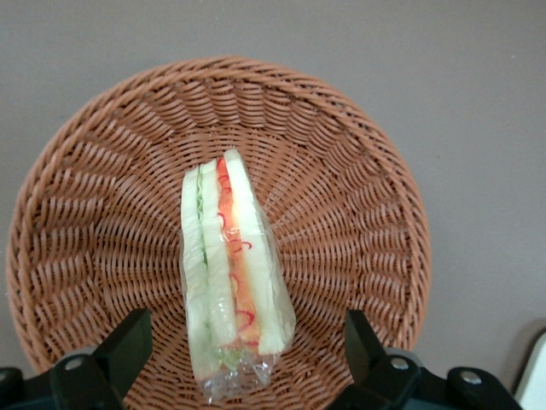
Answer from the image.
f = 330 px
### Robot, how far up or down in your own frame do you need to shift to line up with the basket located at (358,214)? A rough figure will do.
Up by 29 mm.

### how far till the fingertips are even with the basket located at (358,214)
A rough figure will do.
115 mm.

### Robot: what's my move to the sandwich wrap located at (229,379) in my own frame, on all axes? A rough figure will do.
Left by 10 mm, down by 29 mm and back by 8 mm.

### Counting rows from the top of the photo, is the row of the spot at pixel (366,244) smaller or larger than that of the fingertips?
Smaller.

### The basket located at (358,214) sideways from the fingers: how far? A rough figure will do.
Right by 81 mm.

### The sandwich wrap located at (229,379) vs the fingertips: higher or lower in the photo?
Lower.

